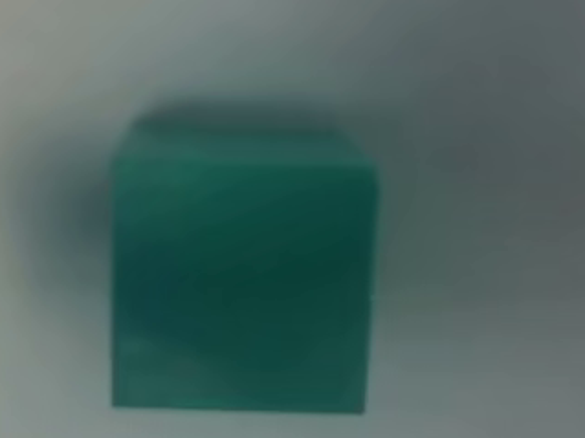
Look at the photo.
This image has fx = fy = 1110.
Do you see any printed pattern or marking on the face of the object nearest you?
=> No, that face looks plain, with only soft changes in shading.
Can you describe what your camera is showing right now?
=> I see a teal-green cube resting on a plain, blurry greyish surface.
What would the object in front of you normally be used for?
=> It looks like a simple block, the kind normally used for stacking or sorting.
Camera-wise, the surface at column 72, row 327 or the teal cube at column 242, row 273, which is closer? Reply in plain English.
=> The teal cube at column 242, row 273 is closer to the camera.
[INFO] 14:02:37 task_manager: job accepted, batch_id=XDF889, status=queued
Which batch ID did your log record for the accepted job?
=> The batch ID is XDF889.
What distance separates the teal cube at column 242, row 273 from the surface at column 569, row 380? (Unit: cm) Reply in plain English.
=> ~8.2 centimetres
